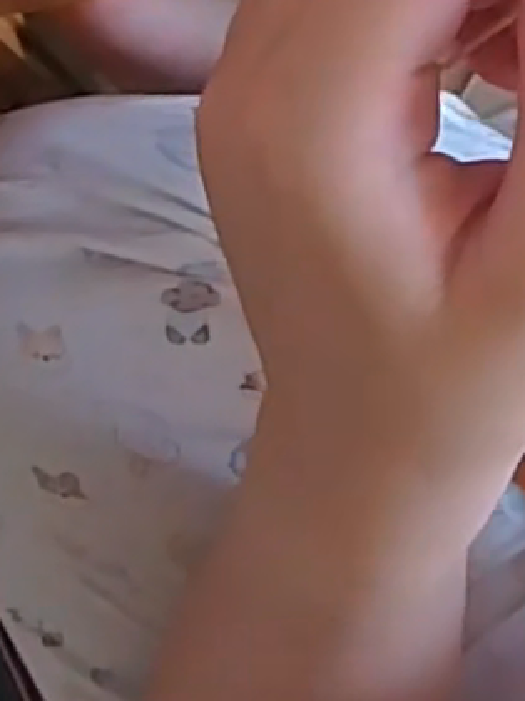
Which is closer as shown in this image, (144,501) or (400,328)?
(400,328)

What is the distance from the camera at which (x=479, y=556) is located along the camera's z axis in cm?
49.2

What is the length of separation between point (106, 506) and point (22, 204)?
0.110 metres

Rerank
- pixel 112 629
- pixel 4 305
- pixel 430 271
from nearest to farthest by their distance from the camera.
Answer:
pixel 430 271 < pixel 4 305 < pixel 112 629

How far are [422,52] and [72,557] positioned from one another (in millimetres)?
290

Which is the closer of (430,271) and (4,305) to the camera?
(430,271)

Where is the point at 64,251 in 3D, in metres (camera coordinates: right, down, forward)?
(-0.067, -0.034, 0.388)

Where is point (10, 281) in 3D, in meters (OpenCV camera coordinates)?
(-0.085, -0.023, 0.384)

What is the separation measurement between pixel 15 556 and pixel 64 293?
0.110 m

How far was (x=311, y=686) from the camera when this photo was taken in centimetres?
30.3

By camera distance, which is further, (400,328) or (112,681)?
(112,681)

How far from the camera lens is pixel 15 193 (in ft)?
1.294

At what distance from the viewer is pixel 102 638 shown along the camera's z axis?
44.2 cm

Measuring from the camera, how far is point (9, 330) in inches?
15.13

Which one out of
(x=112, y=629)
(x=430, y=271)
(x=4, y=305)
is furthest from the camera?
(x=112, y=629)

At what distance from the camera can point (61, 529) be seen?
1.358 feet

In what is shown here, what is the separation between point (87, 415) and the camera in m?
0.394

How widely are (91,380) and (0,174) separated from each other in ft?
0.260

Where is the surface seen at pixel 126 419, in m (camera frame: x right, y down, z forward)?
(-0.047, 0.024, 0.396)

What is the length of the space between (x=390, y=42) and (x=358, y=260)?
0.034 meters

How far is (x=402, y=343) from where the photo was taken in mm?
191

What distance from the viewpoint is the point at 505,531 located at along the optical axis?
19.87 inches

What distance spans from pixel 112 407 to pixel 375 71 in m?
0.239
